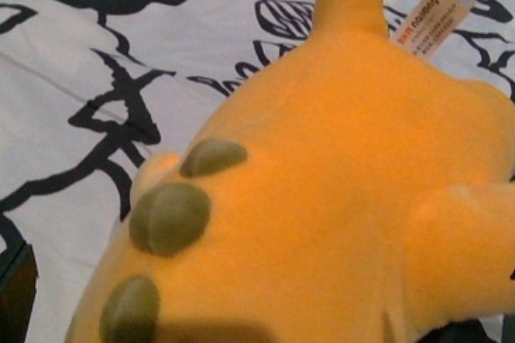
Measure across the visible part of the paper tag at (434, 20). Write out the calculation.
Physical span ≈ 2.0 cm
Endpoints: (417, 6), (450, 33)
Apparent span = √((450 − 417)² + (33 − 6)²) = 43 px
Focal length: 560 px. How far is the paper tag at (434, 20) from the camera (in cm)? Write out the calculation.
Distance = focal length × physical span / apparent span = 560 × 2.0 / 43 = 26.0 cm
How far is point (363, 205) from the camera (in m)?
0.17
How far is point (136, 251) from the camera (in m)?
0.14
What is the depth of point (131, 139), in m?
0.34
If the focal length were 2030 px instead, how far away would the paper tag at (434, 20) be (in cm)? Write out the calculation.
Distance = focal length × physical span / apparent span = 2030 × 2.0 / 43 = 94.4 cm
